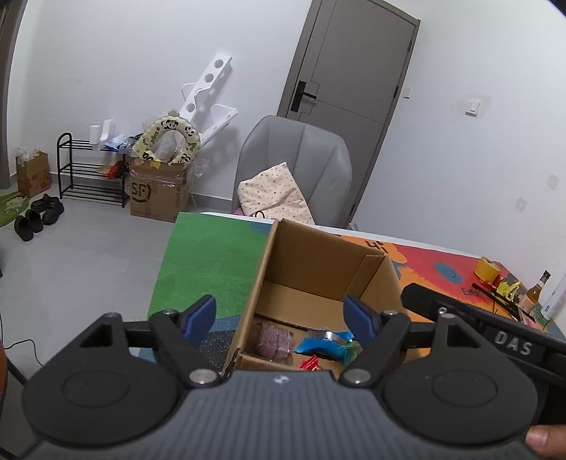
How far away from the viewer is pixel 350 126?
1869 mm

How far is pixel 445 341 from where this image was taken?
70 millimetres

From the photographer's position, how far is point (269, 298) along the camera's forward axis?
13.43 inches

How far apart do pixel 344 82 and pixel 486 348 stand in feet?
6.686

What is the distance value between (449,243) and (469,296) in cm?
83.2

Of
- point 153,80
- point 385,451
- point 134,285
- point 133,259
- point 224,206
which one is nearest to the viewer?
point 385,451

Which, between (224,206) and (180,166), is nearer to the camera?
(180,166)

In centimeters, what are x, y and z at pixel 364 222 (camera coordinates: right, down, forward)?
(68.8, -11.9, 210.4)

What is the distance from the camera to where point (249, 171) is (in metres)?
1.017

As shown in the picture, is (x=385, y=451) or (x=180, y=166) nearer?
(x=385, y=451)

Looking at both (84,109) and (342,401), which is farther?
(84,109)

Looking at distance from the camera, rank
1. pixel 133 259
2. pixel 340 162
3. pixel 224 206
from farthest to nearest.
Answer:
pixel 224 206, pixel 133 259, pixel 340 162

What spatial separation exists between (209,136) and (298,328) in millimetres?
1534

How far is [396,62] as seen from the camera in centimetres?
160.3

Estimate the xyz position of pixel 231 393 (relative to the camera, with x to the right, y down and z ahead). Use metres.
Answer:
(-0.011, 0.037, 0.053)

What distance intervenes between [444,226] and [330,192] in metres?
0.732

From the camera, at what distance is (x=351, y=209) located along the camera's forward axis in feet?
7.413

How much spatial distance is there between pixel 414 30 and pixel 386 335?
2425mm

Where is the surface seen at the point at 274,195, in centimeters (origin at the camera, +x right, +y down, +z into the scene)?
(-2.5, -16.6, 103.4)

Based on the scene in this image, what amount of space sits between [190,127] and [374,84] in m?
1.395

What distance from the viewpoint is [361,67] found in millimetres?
1618

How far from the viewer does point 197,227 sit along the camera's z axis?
0.460 m

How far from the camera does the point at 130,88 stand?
1.442 m
